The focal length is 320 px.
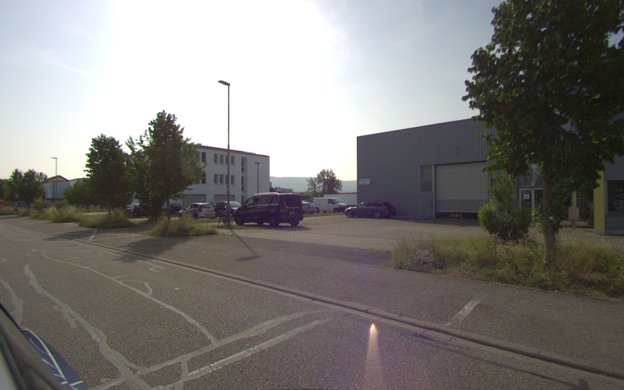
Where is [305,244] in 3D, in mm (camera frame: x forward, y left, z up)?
(10899, 35, -1668)

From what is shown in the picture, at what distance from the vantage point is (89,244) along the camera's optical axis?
43.0ft

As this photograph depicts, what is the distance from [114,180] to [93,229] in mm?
3359

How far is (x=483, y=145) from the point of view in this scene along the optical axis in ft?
81.9

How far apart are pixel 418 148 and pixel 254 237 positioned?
1983cm

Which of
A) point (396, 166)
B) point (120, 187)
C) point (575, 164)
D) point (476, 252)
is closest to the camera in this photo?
point (575, 164)

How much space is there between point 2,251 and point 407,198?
26.5m

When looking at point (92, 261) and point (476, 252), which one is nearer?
point (476, 252)

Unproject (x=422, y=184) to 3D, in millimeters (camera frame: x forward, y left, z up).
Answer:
(28620, -10211, 806)

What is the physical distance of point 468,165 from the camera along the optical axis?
25.9 metres

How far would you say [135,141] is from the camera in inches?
978

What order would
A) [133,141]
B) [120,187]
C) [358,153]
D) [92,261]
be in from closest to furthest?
1. [92,261]
2. [120,187]
3. [133,141]
4. [358,153]

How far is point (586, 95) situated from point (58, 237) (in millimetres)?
21501

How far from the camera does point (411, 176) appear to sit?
2882 cm

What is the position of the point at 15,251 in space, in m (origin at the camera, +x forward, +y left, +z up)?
(10.82, 9.72, -1.87)

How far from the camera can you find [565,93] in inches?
218

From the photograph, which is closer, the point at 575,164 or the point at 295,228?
the point at 575,164

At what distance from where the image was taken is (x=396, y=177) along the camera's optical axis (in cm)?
2973

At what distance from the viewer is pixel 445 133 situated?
88.3 ft

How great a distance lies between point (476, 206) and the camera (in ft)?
83.6

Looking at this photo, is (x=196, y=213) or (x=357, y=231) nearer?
(x=357, y=231)

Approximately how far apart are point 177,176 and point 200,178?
8.89 metres

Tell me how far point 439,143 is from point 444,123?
1688 millimetres
